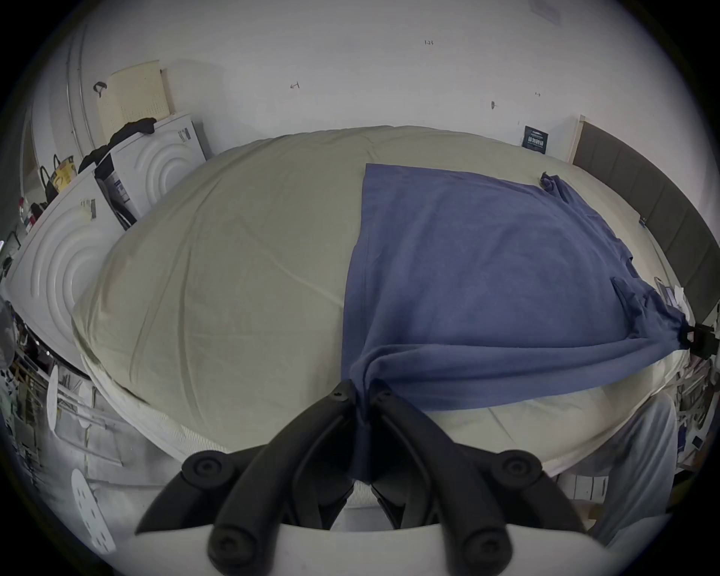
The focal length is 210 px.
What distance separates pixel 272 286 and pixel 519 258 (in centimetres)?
29.5

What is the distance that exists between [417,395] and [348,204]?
0.956ft

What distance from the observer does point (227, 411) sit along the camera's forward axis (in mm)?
146

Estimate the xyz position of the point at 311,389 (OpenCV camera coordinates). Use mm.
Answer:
(-41, 83, 161)

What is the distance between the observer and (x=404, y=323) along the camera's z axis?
16.9cm

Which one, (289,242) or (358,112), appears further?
(358,112)

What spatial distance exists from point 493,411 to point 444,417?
0.140 ft

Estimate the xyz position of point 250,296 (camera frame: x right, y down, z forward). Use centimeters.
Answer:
(-12.8, 0.8, 22.6)

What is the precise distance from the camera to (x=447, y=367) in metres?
0.13

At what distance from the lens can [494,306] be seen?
0.17m

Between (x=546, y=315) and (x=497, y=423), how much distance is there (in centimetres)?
12.1

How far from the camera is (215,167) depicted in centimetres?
63.3

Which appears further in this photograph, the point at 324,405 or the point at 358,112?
the point at 358,112

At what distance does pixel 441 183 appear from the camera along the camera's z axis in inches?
12.63

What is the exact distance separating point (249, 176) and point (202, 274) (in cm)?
36.6

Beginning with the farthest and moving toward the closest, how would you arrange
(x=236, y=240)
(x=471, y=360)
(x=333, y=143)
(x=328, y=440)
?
(x=333, y=143)
(x=236, y=240)
(x=471, y=360)
(x=328, y=440)

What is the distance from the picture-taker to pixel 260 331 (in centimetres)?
19.6

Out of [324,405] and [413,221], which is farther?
[413,221]

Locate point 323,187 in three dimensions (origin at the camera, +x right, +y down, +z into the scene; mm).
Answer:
(-71, -193, 374)

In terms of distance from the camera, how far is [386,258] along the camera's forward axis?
0.23m

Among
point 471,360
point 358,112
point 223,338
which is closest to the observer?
point 471,360

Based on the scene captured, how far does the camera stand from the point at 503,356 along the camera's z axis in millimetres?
134

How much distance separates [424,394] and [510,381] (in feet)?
0.24
